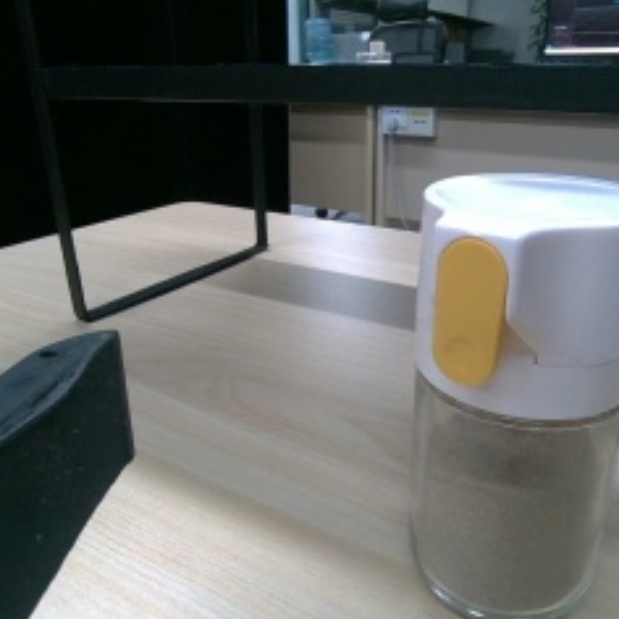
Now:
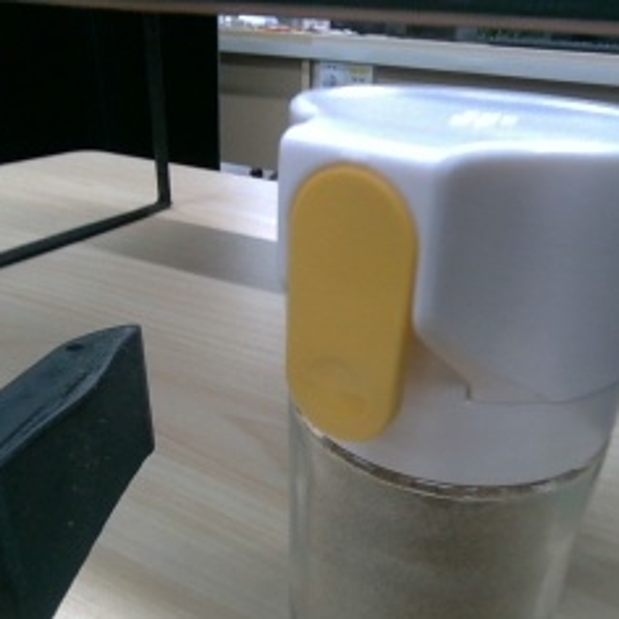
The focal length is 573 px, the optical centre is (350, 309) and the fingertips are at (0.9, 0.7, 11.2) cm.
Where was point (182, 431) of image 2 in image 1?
[308, 427]
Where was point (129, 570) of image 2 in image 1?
[283, 518]
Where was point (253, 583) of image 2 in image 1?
[375, 529]
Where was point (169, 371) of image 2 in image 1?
[292, 382]
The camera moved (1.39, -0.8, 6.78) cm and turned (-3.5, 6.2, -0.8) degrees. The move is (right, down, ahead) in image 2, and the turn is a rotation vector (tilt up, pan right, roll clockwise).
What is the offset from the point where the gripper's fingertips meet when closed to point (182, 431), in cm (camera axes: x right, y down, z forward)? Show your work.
In image 1: (308, 427)
Lens distortion: small
Corrected for the turn = (308, 427) rotated by (3.5, -6.2, 0.8) degrees = (244, 391)
Parallax in x = 244 - 182 = 62 px
Pixels from centre = 244 - 350 = -106 px
Depth = (focal length * move right - pixels from centre * move ahead) / parallax = (573 * 1.39 - (-106) * 6.78) / 62 = (796.47 - (-718.68)) / 62 = 1515.15 / 62 = 24.4 cm
Right of the camera = (x - centre x) * depth / focal length = (182 - 350) * 24.4 / 573 = -7.2 cm
Down from the camera = (y - centre y) * depth / focal length = (431 - 309) * 24.4 / 573 = 5.2 cm
From the fingertips = (right, down, depth) - fingertips = (-7.2, 5.2, 24.4) - (0.9, 0.7, 11.2) = (-8.1, 4.5, 13.2) cm
Between the fingers? no
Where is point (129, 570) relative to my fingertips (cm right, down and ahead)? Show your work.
In image 1: (283, 518)
Lens distortion: small
Corrected for the turn = (283, 518) rotated by (3.5, -6.2, 0.8) degrees = (218, 481)
Parallax in x = 218 - 129 = 89 px
Pixels from centre = 218 - 350 = -132 px
Depth = (focal length * move right - pixels from centre * move ahead) / parallax = (573 * 1.39 - (-132) * 6.78) / 89 = (796.47 - (-894.96)) / 89 = 1691.43 / 89 = 19.0 cm
Right of the camera = (x - centre x) * depth / focal length = (129 - 350) * 19.0 / 573 = -7.3 cm
Down from the camera = (y - centre y) * depth / focal length = (570 - 309) * 19.0 / 573 = 8.7 cm
From the fingertips = (right, down, depth) - fingertips = (-7.3, 8.7, 19.0) - (0.9, 0.7, 11.2) = (-8.2, 8.0, 7.8) cm
Between the fingers? no
